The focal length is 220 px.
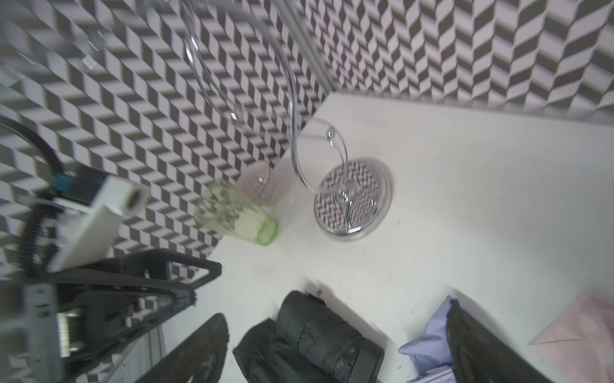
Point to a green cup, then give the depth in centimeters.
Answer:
[239, 219], 39.2 centimeters

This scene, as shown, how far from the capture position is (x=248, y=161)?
0.57m

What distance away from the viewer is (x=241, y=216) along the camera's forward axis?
1.292ft

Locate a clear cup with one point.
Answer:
[258,183]

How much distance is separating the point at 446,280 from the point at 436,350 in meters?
0.08

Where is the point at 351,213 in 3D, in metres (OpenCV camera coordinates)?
(0.056, 0.023, 0.358)

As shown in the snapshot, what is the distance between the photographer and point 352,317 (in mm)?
296

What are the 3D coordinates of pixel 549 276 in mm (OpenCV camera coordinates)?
(238, 75, 219)

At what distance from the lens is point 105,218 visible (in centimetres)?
20.0

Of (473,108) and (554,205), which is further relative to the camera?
(473,108)

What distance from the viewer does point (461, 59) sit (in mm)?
326

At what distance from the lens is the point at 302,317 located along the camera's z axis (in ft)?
0.97

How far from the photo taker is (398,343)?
0.841 ft

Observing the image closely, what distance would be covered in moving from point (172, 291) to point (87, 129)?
348 mm

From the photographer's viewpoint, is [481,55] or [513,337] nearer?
[513,337]

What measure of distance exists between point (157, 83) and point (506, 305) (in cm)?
60.8

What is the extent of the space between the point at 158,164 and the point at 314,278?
38.9 cm

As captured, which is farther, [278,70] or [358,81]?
[278,70]

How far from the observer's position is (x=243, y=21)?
18.29 inches
